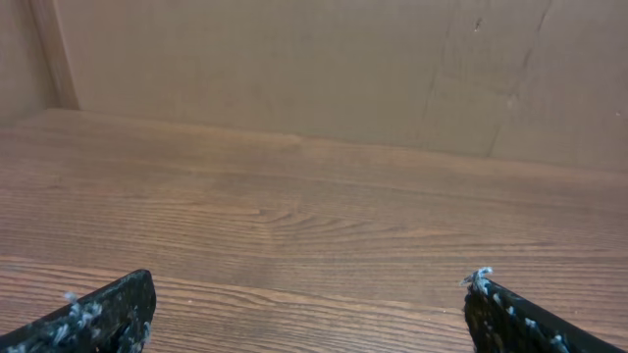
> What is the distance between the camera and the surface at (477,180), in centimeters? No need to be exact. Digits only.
53
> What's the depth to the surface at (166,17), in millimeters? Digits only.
543
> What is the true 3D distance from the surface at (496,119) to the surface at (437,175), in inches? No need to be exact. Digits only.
7
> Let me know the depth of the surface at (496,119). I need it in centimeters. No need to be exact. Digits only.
59
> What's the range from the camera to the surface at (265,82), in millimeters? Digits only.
586
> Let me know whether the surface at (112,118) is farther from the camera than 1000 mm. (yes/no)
No.
